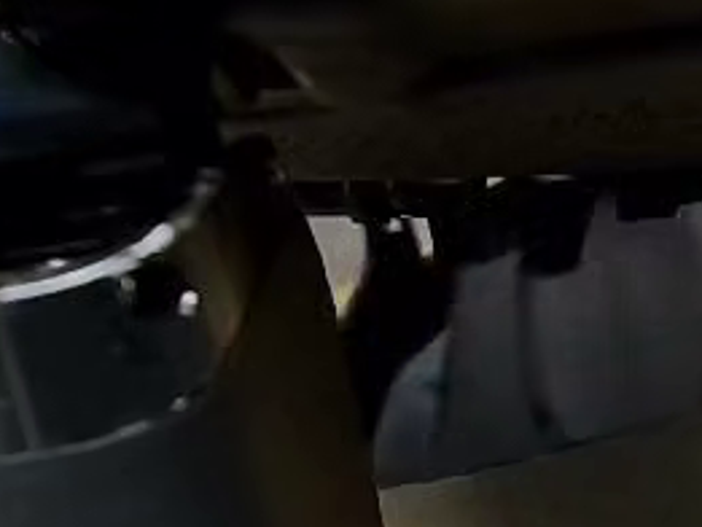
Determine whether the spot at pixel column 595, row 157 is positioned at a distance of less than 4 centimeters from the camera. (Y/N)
N
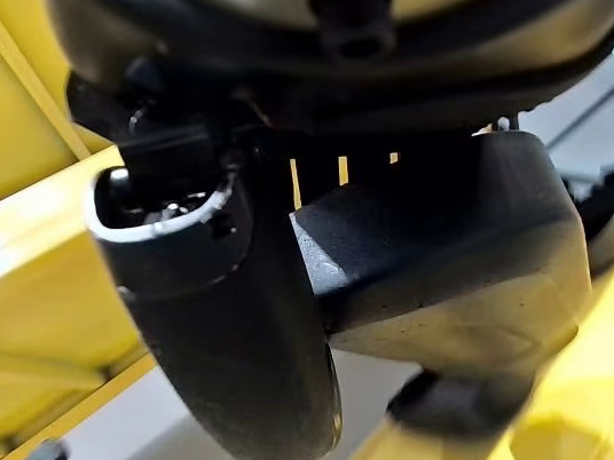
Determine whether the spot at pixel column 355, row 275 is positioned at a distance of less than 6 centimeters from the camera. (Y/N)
N
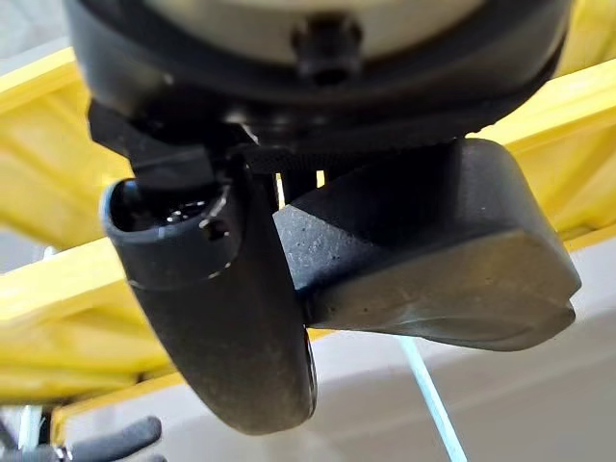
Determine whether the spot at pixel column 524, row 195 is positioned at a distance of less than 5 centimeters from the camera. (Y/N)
N
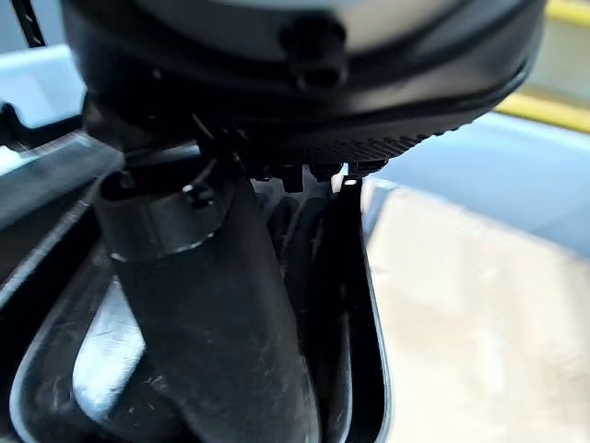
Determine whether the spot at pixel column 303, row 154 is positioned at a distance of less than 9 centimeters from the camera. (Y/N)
Y
